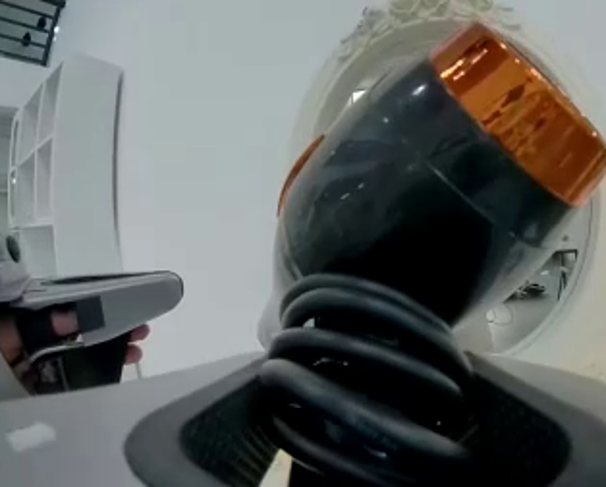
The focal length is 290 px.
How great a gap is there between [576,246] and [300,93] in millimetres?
537

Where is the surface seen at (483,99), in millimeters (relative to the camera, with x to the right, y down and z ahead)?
(41, -34, 54)

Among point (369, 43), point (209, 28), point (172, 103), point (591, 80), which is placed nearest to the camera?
point (591, 80)

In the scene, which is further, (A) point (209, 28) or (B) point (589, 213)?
(A) point (209, 28)

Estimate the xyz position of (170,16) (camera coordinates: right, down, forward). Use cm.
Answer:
(-51.2, -77.5, 84.5)

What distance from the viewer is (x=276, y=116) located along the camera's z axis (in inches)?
21.44

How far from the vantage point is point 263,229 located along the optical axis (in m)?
0.606

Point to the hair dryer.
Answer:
(429, 169)

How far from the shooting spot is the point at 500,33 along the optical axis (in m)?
0.294

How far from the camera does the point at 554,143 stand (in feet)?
0.169

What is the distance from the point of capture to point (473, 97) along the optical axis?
0.055m

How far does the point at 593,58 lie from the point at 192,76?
36.03 inches

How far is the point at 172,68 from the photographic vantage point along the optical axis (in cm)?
82.9

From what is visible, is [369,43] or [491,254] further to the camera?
[369,43]

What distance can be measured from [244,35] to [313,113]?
0.317 meters

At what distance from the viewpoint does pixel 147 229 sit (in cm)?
99.8

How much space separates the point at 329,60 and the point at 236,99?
0.840ft

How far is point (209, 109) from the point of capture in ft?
2.244
